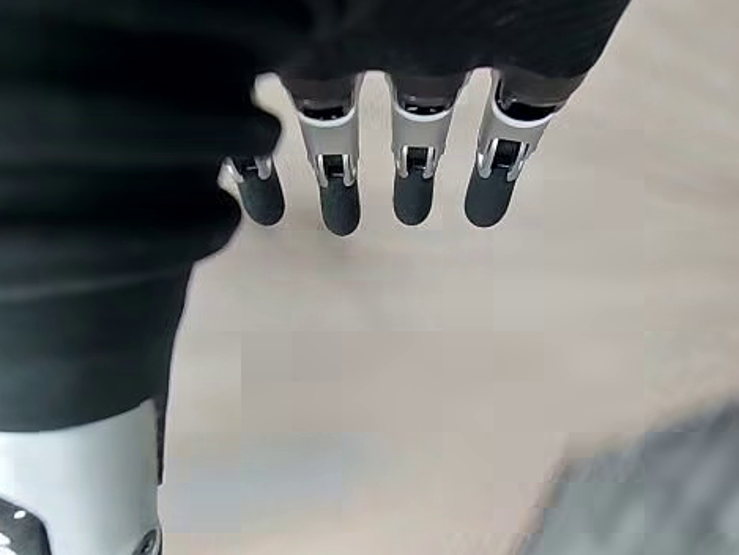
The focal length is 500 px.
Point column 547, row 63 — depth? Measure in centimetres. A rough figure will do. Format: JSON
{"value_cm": 9}

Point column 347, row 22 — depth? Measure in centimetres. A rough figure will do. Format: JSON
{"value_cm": 7}

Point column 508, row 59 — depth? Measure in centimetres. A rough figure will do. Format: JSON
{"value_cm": 9}

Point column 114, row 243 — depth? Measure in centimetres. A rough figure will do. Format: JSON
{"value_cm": 5}

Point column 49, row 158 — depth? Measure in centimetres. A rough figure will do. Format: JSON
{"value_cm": 4}

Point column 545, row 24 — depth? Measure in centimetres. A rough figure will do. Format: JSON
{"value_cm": 8}

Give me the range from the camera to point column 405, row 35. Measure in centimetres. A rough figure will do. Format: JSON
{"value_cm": 7}

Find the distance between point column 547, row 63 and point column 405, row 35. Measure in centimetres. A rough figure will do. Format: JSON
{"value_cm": 3}

